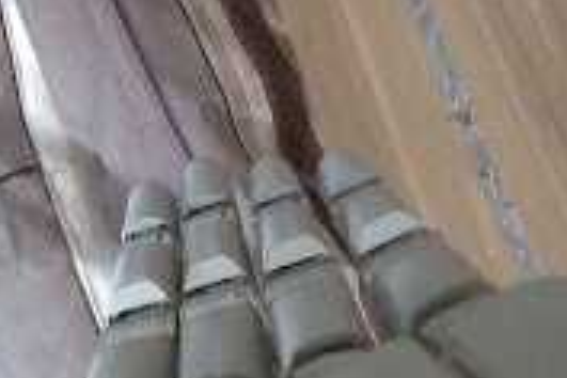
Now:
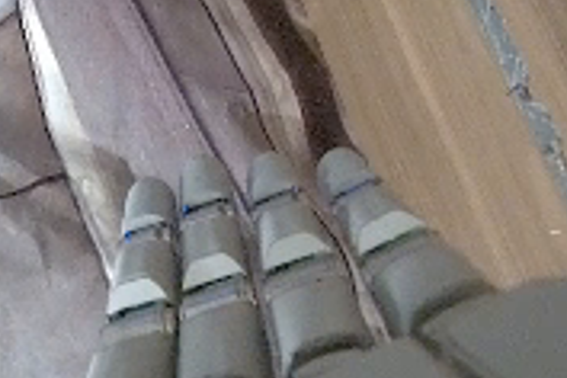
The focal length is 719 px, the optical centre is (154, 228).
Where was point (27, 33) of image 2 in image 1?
[7, 25]
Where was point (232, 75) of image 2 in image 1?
[205, 77]
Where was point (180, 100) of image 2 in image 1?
[154, 99]
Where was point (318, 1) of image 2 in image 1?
[292, 10]
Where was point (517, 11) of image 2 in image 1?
[459, 41]
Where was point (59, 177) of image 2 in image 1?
[33, 169]
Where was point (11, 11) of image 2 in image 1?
out of view
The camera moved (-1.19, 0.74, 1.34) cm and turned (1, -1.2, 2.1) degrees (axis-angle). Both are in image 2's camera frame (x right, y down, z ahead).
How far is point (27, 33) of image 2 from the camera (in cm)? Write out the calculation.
Match in image 1: (7, 25)
Lens distortion: small, but non-square pixels can throw off triangulation
Depth ≈ 61.2 cm
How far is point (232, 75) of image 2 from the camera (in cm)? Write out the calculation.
Match in image 1: (205, 77)
Lens distortion: small, but non-square pixels can throw off triangulation
Depth ≈ 55.9 cm
